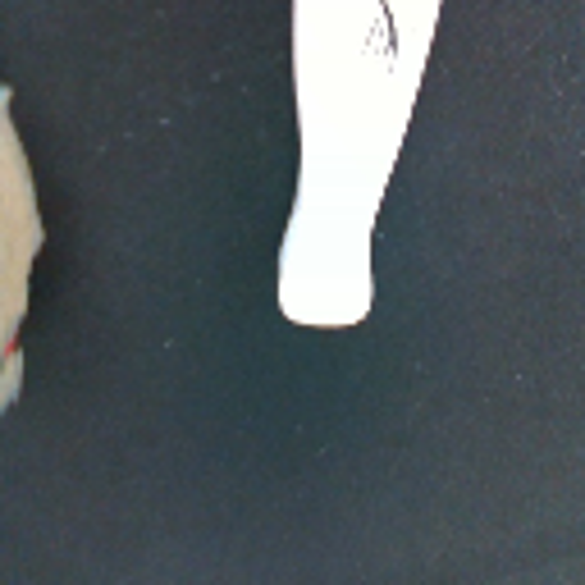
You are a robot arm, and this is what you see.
Prompt: Let me check the distance from the point at [285, 322] to the point at [582, 130]. Measure in centimeters. No need to be exact.
Response: 9

Prompt: Determine whether the point at [180, 473] is positioned farther from the camera than the point at [399, 121]. Answer yes or no.
Response: yes

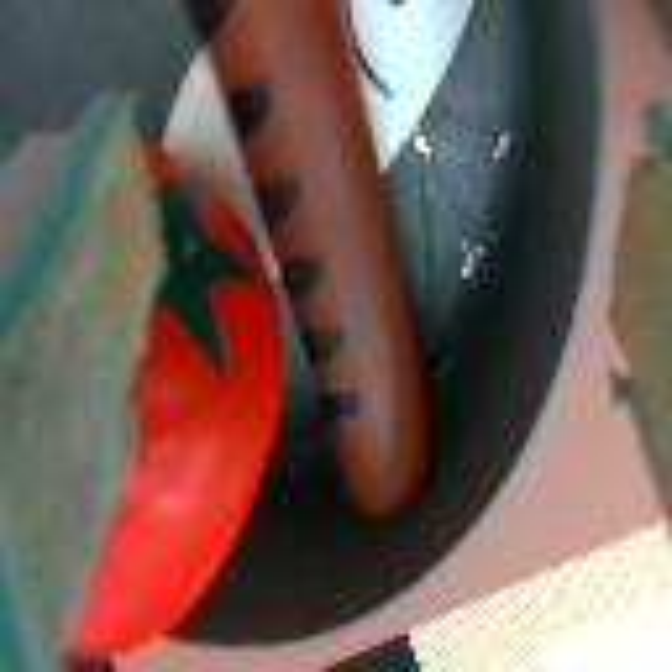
Prompt: Let me check the distance from the point at [354, 417] to the point at [422, 202]. Measure in centimeters. No need to be exact.
Response: 4

